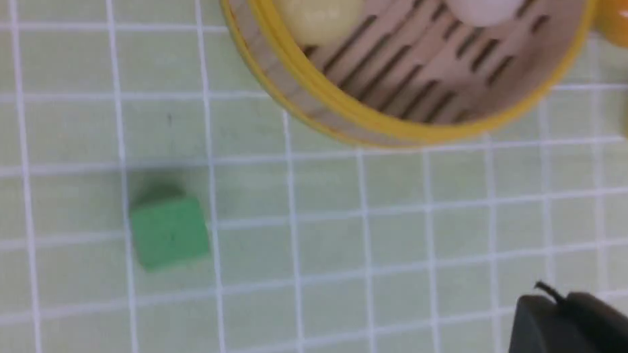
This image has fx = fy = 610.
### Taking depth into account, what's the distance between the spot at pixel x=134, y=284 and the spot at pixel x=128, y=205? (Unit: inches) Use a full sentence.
Measured in 3D, the distance from the spot at pixel x=134, y=284 to the spot at pixel x=128, y=205 is 1.7 in.

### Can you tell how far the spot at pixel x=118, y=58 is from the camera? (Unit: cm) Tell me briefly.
The spot at pixel x=118, y=58 sits 34.1 cm from the camera.

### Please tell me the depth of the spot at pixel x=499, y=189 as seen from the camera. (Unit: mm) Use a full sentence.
Along the camera's viewing axis, the spot at pixel x=499, y=189 is 430 mm out.

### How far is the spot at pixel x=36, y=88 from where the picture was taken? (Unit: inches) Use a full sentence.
The camera is separated from the spot at pixel x=36, y=88 by 12.8 in.

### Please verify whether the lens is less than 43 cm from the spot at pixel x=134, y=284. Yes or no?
Yes

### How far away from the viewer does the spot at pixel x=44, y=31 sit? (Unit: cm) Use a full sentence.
The range from the camera to the spot at pixel x=44, y=31 is 32.8 cm.

